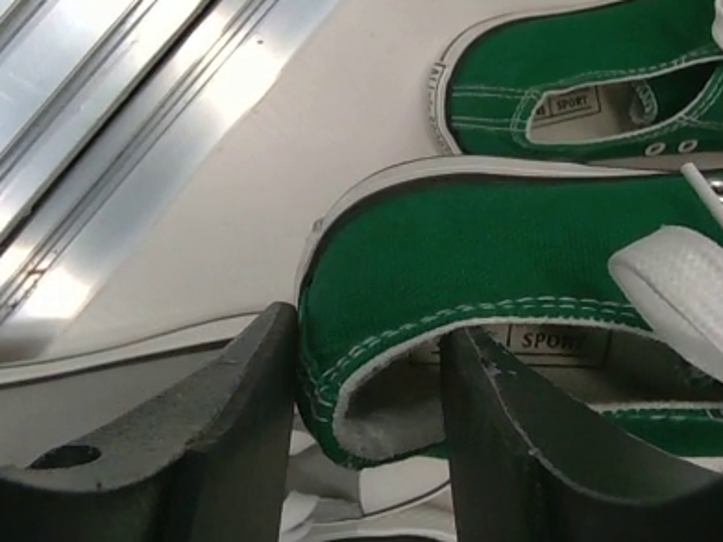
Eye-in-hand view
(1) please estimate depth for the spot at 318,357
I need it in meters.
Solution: 0.129 m
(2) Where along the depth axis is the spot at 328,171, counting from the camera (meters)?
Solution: 0.307 m
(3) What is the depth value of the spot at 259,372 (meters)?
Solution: 0.106 m
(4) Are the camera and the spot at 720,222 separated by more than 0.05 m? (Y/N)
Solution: Y
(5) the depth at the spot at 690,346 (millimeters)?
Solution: 109 mm
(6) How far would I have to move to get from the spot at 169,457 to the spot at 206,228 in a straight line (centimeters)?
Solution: 23.0 cm
